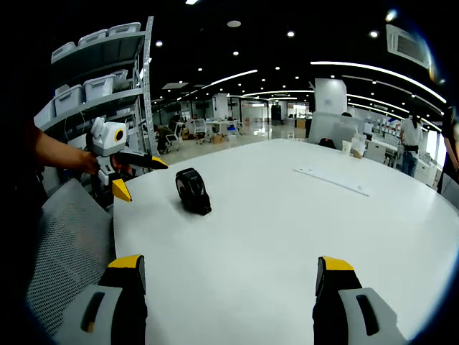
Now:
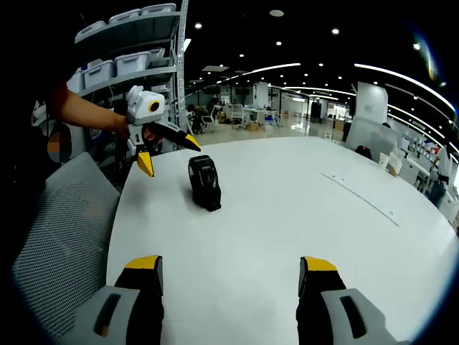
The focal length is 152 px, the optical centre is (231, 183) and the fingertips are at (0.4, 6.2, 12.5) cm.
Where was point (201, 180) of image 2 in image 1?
[191, 189]
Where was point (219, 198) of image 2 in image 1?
[209, 202]
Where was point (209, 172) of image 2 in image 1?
[197, 181]
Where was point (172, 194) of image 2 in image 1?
[163, 206]
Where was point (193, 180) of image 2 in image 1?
[184, 191]
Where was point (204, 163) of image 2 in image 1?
[191, 174]
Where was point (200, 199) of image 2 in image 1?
[191, 206]
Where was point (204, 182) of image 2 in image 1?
[194, 191]
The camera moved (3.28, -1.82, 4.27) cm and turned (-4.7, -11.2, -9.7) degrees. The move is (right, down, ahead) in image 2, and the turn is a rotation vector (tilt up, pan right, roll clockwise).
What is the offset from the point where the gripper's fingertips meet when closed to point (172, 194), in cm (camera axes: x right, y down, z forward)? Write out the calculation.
Match in image 1: (163, 206)
Lens distortion: too large to triangulate
Depth ≈ 32.5 cm
Right of the camera ≈ -13.4 cm
Down from the camera ≈ 2.5 cm
From the fingertips = (right, down, depth) - fingertips = (-13.4, 2.5, 32.5) - (0.4, 6.2, 12.5) = (-13.8, -3.7, 20.0) cm
Between the fingers? no
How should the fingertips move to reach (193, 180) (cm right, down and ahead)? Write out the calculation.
Match in image 1: (184, 191)
Lens distortion: too large to triangulate
Depth ≈ 29.3 cm
Right of the camera = (x - centre x) × depth / focal length = (193 - 231) × 29.3 / 152 = -7.3 cm
Down from the camera = (y - centre y) × depth / focal length = (180 - 183) × 29.3 / 152 = -0.6 cm
From the fingertips = (right, down, depth) - fingertips = (-7.3, -0.6, 29.3) - (0.4, 6.2, 12.5) = (-7.7, -6.8, 16.8) cm
Between the fingers? no
